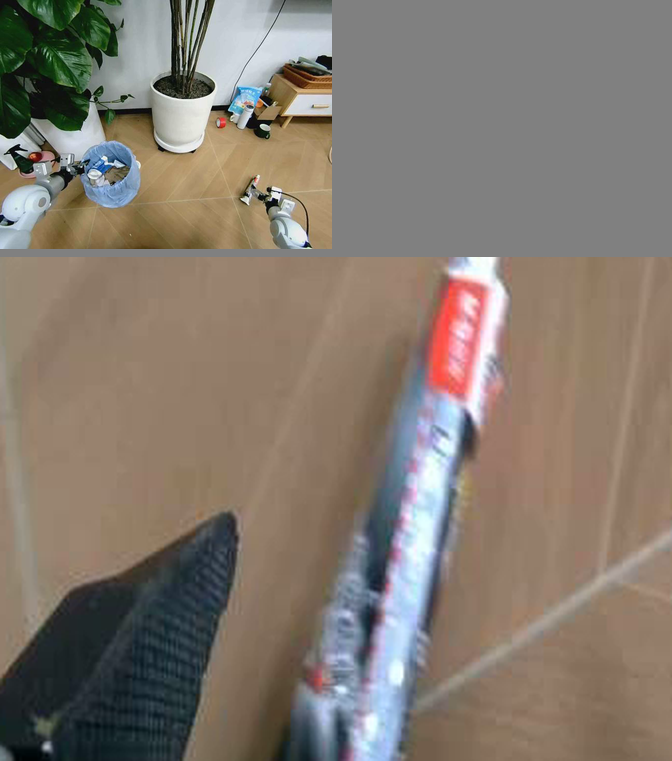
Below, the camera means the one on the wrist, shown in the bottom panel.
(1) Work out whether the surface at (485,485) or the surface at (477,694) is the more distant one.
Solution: the surface at (485,485)
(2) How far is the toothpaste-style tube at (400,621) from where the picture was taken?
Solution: 201 mm
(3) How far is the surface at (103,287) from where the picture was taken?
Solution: 338 mm
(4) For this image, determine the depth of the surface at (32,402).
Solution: 312 mm
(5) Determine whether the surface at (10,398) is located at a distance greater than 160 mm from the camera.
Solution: yes
